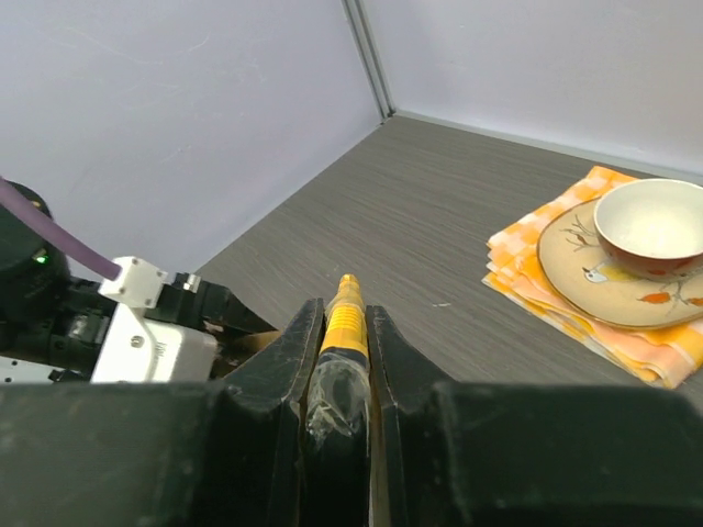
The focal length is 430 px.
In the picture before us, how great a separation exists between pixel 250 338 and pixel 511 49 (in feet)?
1.996

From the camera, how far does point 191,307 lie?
0.204 meters

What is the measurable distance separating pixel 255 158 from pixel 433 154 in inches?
13.61

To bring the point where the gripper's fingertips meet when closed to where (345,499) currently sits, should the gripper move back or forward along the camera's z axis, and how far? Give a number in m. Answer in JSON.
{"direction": "back", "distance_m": 0.078}

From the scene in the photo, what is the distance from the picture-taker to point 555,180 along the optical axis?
62.9 cm

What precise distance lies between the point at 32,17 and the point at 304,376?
2.416 feet

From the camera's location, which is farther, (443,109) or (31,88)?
(443,109)

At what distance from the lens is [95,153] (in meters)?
0.680

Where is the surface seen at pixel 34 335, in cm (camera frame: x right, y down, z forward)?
(-17.9, 4.1, 23.9)

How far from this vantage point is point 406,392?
74mm

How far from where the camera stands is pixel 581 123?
2.109 feet

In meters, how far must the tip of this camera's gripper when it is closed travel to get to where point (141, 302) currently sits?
0.096

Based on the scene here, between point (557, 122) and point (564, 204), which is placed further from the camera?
point (557, 122)

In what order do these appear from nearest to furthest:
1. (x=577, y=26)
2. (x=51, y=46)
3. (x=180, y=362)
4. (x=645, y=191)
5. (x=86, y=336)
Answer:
(x=180, y=362) < (x=86, y=336) < (x=645, y=191) < (x=577, y=26) < (x=51, y=46)

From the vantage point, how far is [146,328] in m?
0.191

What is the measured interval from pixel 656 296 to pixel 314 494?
487mm

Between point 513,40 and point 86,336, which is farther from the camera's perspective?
point 513,40

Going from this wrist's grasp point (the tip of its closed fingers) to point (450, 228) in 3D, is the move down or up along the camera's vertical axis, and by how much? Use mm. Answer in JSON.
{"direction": "up", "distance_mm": 68}

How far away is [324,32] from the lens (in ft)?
2.718

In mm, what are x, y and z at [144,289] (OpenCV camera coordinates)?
(-91, 11, 186)

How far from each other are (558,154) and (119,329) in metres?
0.666

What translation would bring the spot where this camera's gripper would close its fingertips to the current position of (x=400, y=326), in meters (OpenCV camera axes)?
(0.063, 0.063, 0.400)

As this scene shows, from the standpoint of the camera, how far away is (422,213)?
68.0cm

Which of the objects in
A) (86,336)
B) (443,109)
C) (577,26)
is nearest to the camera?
(86,336)

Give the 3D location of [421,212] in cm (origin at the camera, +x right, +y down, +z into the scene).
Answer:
(10.8, -8.0, 68.3)

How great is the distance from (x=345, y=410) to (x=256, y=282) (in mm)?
650

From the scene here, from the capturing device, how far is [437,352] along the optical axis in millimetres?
504
